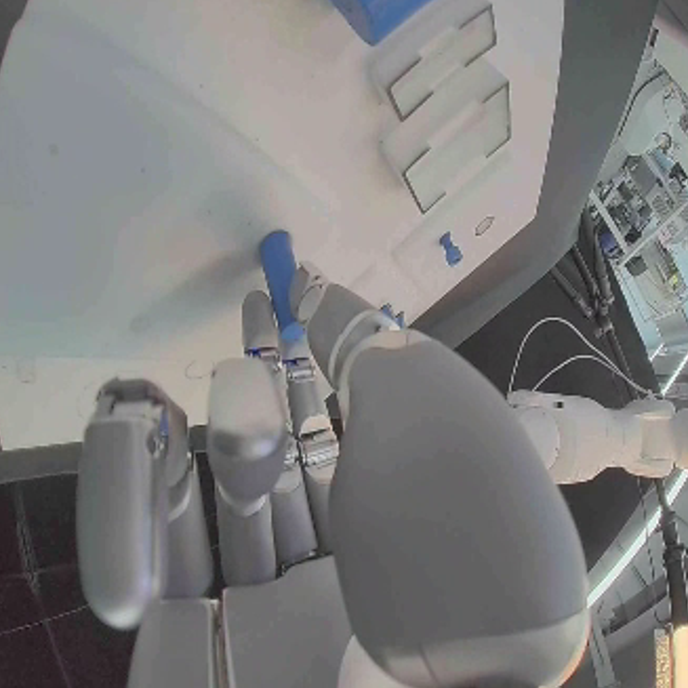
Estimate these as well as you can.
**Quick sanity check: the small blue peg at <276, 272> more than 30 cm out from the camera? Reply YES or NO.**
NO

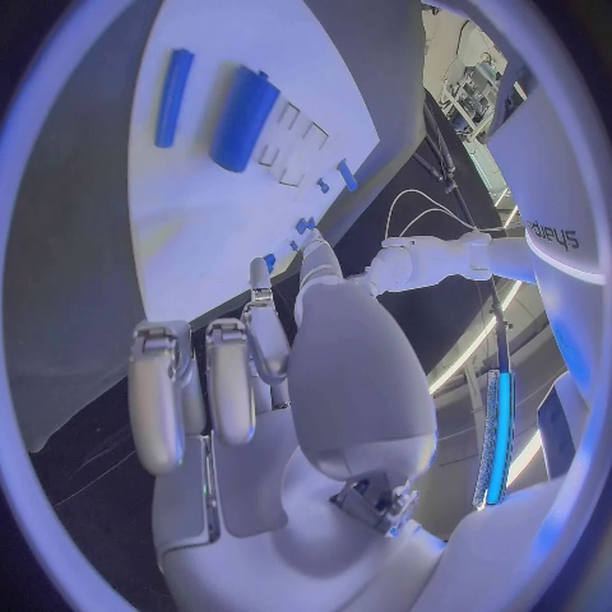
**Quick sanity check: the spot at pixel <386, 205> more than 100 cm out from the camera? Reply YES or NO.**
NO

